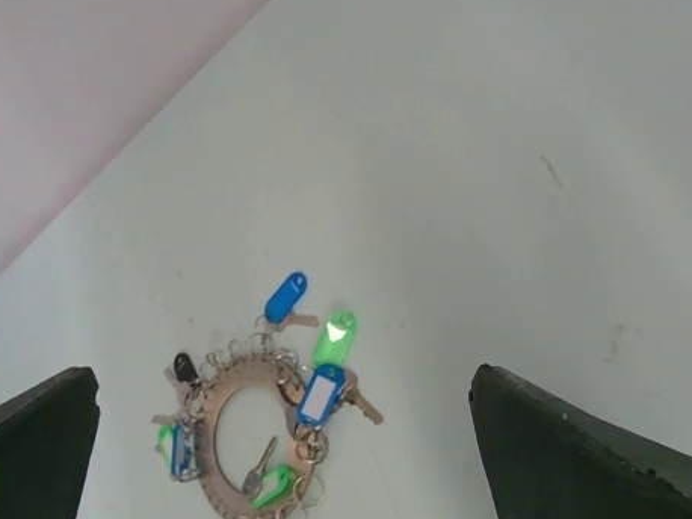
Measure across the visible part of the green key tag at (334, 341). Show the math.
Real span ≈ 3.9 cm
Edges: (329, 361), (344, 311)
Apparent span = √((344 - 329)² + (361 - 311)²) = 52 px
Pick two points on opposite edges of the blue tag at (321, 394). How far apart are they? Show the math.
Real span ≈ 4.7 cm
Edges: (309, 425), (333, 365)
Apparent span = √((333 - 309)² + (425 - 365)²) = 65 px
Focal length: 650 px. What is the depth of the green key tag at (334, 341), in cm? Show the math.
Distance from the camera = focal length · real span / apparent span = 650 · 3.9 / 52 = 48.8 cm
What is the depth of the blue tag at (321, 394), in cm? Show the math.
Distance from the camera = focal length · real span / apparent span = 650 · 4.7 / 65 = 47.0 cm
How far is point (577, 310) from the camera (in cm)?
37.7
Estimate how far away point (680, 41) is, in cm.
36.3
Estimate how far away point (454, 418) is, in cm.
41.6
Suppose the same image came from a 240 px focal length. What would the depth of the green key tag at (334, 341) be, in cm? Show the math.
Distance from the camera = focal length · real span / apparent span = 240 · 3.9 / 52 = 18.0 cm
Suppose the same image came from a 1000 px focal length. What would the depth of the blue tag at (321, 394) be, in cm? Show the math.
Distance from the camera = focal length · real span / apparent span = 1000 · 4.7 / 65 = 72.3 cm
